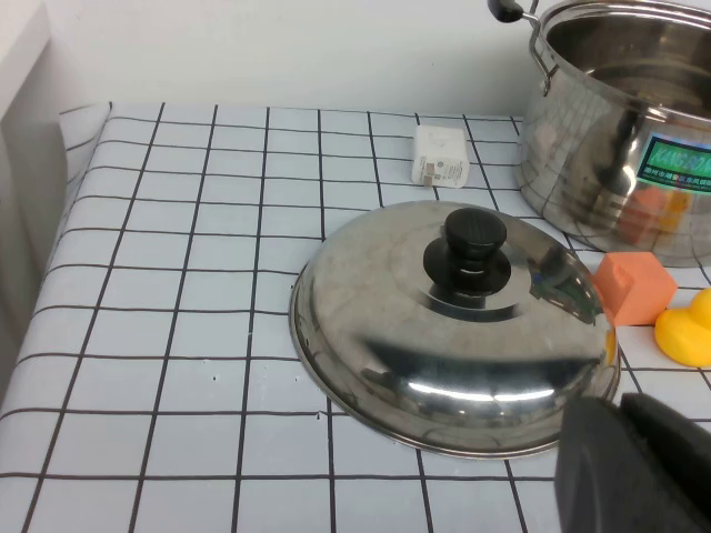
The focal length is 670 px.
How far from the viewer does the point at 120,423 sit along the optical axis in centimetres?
36.1

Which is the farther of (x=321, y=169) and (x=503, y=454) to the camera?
(x=321, y=169)

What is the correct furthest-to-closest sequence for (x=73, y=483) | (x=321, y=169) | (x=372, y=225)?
(x=321, y=169) → (x=372, y=225) → (x=73, y=483)

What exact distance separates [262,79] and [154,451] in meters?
0.43

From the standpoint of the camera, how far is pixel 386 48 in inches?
25.99

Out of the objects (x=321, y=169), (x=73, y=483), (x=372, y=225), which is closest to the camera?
(x=73, y=483)

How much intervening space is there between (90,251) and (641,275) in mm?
376

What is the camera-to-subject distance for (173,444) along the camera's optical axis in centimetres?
35.4

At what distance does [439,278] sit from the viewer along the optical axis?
0.40m

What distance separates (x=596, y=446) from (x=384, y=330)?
0.29 meters

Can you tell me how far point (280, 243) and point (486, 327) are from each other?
18.2cm

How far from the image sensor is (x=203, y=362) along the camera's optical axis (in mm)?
399

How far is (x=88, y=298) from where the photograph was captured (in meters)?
0.43

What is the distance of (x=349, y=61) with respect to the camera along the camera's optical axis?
0.67 m

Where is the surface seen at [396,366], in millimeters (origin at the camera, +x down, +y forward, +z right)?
(50, 365, 24)

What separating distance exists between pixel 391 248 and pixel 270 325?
92mm

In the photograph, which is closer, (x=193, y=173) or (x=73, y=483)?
(x=73, y=483)

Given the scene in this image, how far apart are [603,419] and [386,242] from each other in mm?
338

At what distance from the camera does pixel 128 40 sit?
2.094 feet

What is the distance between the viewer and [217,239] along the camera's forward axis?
0.49m

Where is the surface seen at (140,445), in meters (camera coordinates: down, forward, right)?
(0.089, 0.351, -0.110)

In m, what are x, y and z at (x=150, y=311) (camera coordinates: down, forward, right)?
(0.023, 0.430, -0.128)

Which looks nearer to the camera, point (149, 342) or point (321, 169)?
point (149, 342)
